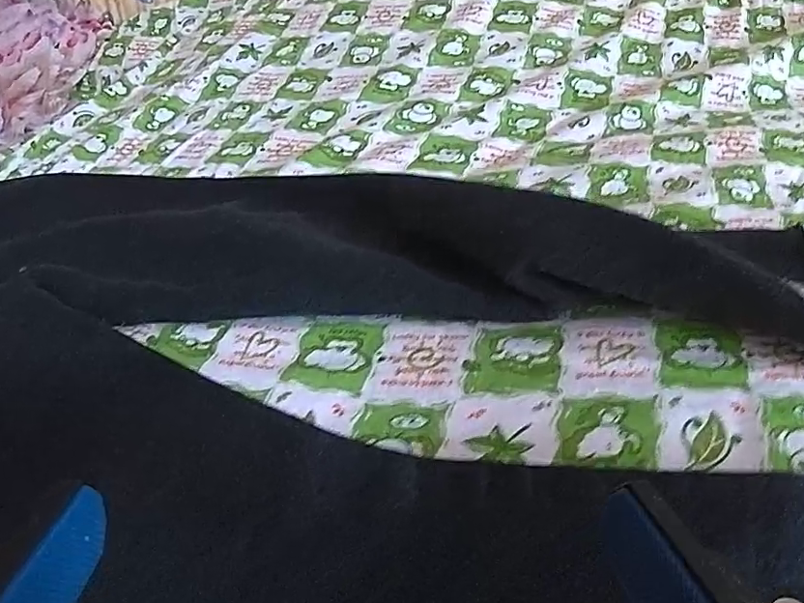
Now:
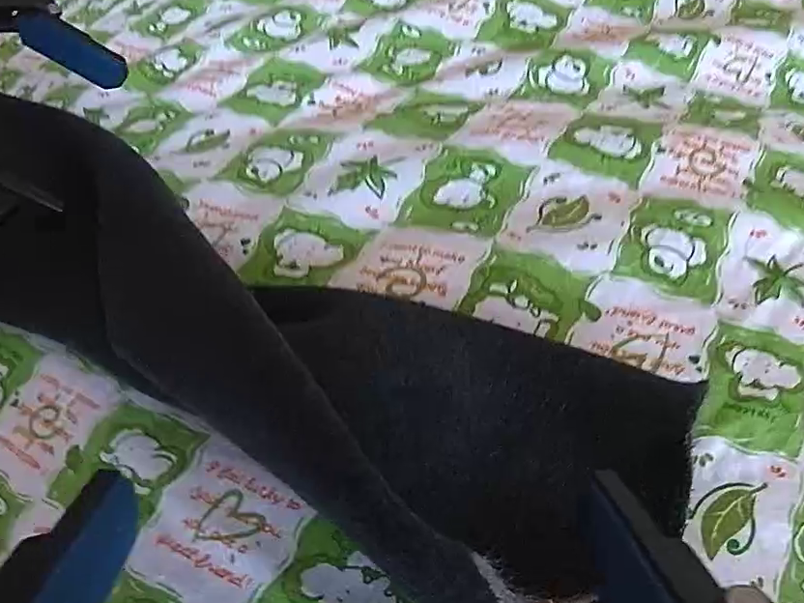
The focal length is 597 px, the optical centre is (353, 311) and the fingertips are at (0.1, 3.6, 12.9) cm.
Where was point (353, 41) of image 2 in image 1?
[482, 117]
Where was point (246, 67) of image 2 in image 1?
[414, 142]
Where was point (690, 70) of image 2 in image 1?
[699, 100]
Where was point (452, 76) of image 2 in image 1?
[562, 130]
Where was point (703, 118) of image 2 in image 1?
[720, 123]
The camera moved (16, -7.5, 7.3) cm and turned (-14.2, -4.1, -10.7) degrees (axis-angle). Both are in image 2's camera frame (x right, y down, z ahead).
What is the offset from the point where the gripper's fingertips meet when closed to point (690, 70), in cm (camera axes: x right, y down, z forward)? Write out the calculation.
Match in image 1: (699, 100)
Lens distortion: too large to triangulate
Depth ≈ 24.5 cm
Right of the camera ≈ 16.8 cm
Down from the camera ≈ -12.1 cm
From the fingertips = (right, down, depth) − fingertips = (16.8, -12.1, 24.5) − (0.1, 3.6, 12.9) = (16.7, -15.7, 11.6) cm
Would the fingertips close on that exact spot? no
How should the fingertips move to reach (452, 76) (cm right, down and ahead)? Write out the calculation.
Match in image 1: (562, 130)
Lens distortion: too large to triangulate
Depth ≈ 27.5 cm
Right of the camera ≈ 4.9 cm
Down from the camera ≈ -11.6 cm
From the fingertips = (right, down, depth) − fingertips = (4.9, -11.6, 27.5) − (0.1, 3.6, 12.9) = (4.8, -15.2, 14.6) cm
Would the fingertips close on that exact spot? no
